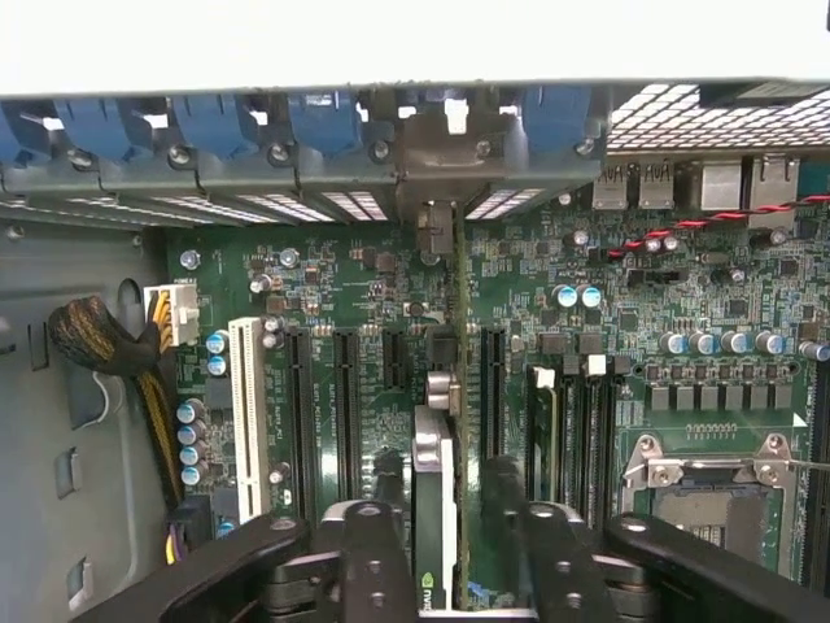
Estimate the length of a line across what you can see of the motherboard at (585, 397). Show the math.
True size ≈ 26.7 cm
Edges: (188, 431), (817, 378)
Apparent size = √((817 - 188)² + (431 - 378)²) = 631 px
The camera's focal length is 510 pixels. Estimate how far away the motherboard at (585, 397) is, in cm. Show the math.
Distance = focal length · true size / apparent size = 510 · 26.7 / 631 = 21.6 cm
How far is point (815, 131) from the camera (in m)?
0.15
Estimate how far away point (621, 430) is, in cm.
21.7
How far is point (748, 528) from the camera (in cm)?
22.0
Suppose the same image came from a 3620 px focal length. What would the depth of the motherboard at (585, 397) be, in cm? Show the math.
Distance = focal length · true size / apparent size = 3620 · 26.7 / 631 = 153.2 cm
